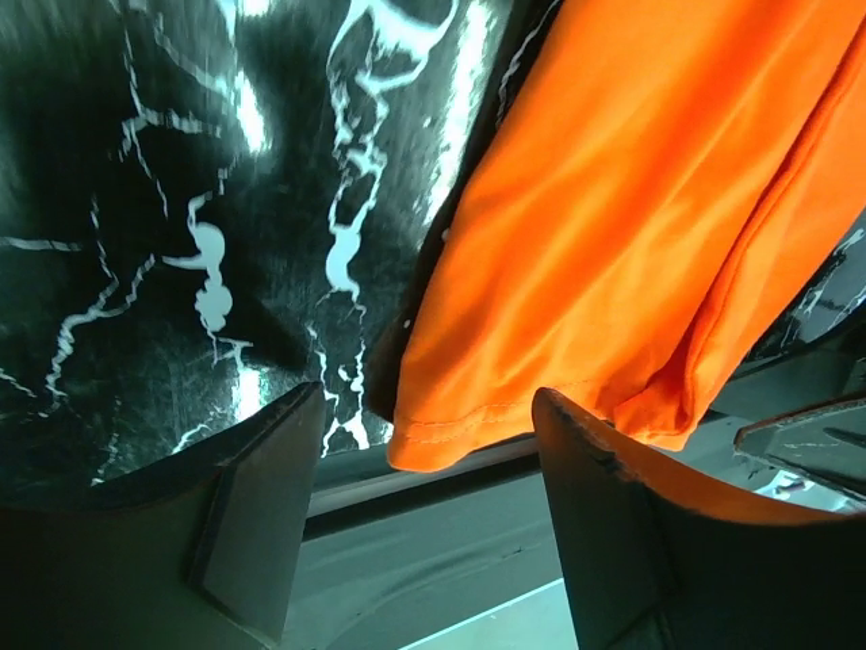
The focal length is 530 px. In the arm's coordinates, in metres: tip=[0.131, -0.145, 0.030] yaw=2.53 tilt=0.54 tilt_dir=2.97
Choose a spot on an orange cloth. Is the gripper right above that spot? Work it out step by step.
Orange cloth: at (669, 179)
Going straight down, the gripper lands at: (403, 364)
Error right in the picture ≈ 0.087 m
Error up in the picture ≈ 0.046 m
Picture right, in the arm's axes = (cos(yaw), sin(yaw)) = (cos(2.53), sin(2.53)) = (-0.819, 0.574)
Picture up, in the arm's axes = (-sin(yaw), cos(yaw)) = (-0.574, -0.819)
Move = error right × picture right + error up × picture up = 0.087 × (-0.819, 0.574) + 0.046 × (-0.574, -0.819) = (-0.098, 0.012) m
Target = tip + move = (0.131, -0.145) + (-0.098, 0.012) = (0.033, -0.133) m
Distance to move = √((-0.098)² + 0.012²) = 0.099 m
Lined up (within 0.02 m)? 0.099 ≥ 0.02, so no
